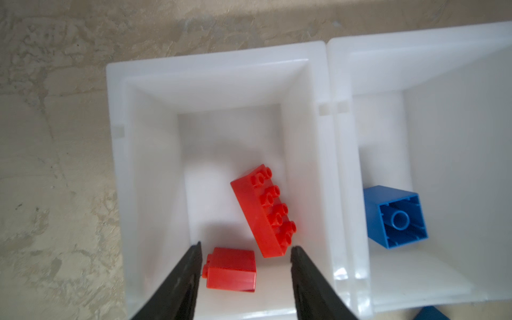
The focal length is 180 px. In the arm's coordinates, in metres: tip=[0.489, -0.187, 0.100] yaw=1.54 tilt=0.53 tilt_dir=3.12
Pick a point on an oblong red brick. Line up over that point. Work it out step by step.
Oblong red brick: pixel (263, 214)
Where the gripper would land: (246, 218)
Error right in the image ≈ 0.012 m
Error up in the image ≈ 0.013 m
Image right, in the arm's axes = (cos(yaw), sin(yaw)) = (cos(1.54), sin(1.54)) = (0.031, 1.000)
Image up, in the arm's axes = (-sin(yaw), cos(yaw)) = (-1.000, 0.031)
Move = error right × image right + error up × image up = 0.012 × (0.031, 1.000) + 0.013 × (-1.000, 0.031) = (-0.013, 0.012) m
Target = tip + move = (0.489, -0.187) + (-0.013, 0.012) = (0.476, -0.175) m
Distance to move = √((-0.013)² + 0.012²) = 0.018 m
Lined up already (within 0.02 m)? 0.018 < 0.02, so yes
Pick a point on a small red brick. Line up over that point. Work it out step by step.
Small red brick: pixel (231, 270)
Where the gripper would land: (246, 218)
Error right in the image ≈ -0.012 m
Error up in the image ≈ -0.028 m
Image right, in the arm's axes = (cos(yaw), sin(yaw)) = (cos(1.54), sin(1.54)) = (0.031, 1.000)
Image up, in the arm's axes = (-sin(yaw), cos(yaw)) = (-1.000, 0.031)
Move = error right × image right + error up × image up = -0.012 × (0.031, 1.000) + (-0.028) × (-1.000, 0.031) = (0.028, -0.013) m
Target = tip + move = (0.489, -0.187) + (0.028, -0.013) = (0.517, -0.200) m
Distance to move = √(0.028² + (-0.013)²) = 0.031 m
Lined up already (within 0.02 m)? 0.031 ≥ 0.02, so no
